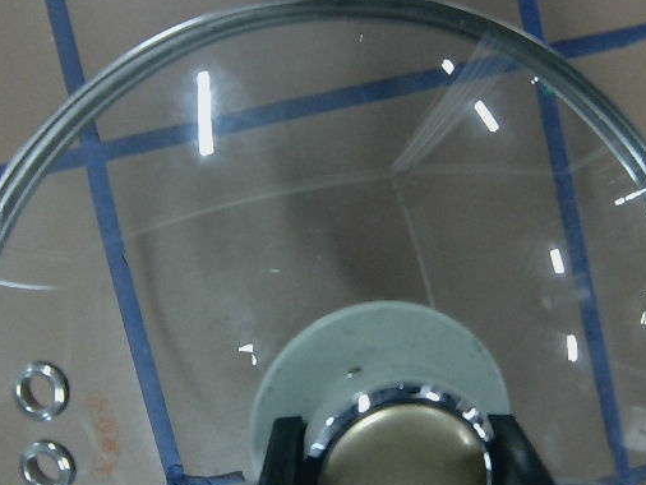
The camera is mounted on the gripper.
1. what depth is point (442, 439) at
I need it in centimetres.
13.4 cm.
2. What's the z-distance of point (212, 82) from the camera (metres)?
0.301 m.
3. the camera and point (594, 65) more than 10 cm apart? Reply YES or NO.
YES.
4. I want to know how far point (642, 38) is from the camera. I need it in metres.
0.304 m.
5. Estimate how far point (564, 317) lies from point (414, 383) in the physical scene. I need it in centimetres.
20.7 cm.
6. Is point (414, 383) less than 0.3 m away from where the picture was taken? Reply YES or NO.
YES.
